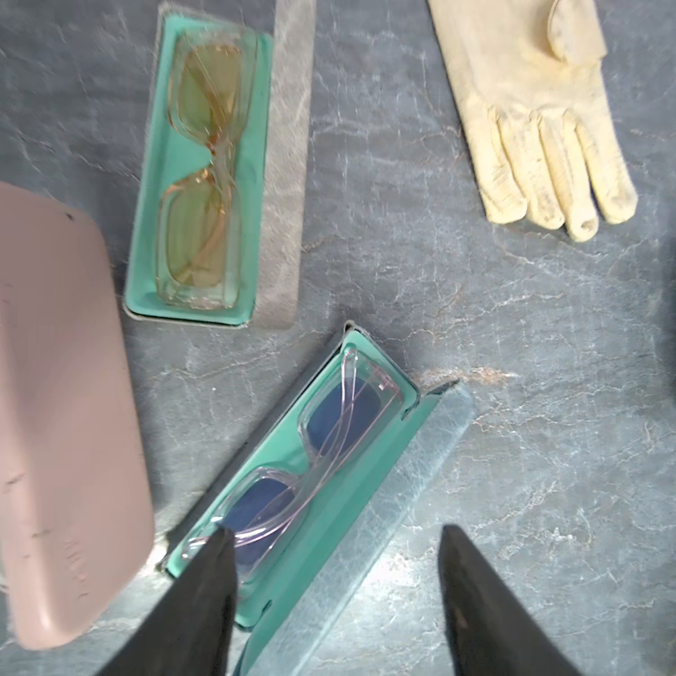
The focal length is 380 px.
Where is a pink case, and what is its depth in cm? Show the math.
Pixel: (26, 249)
Edge pixels: (12, 186), (93, 621)
Span in pixels = √((93 - 12)² + (621 - 186)²) = 442 px
True span ≈ 15.9 cm
Distance from the camera = focal length · true span / span in pixels = 380 · 15.9 / 442 = 13.7 cm
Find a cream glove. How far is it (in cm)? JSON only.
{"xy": [525, 50], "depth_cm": 27.6}
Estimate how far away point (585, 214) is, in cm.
27.7
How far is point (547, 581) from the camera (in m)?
0.275
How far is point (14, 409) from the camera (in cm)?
13.0
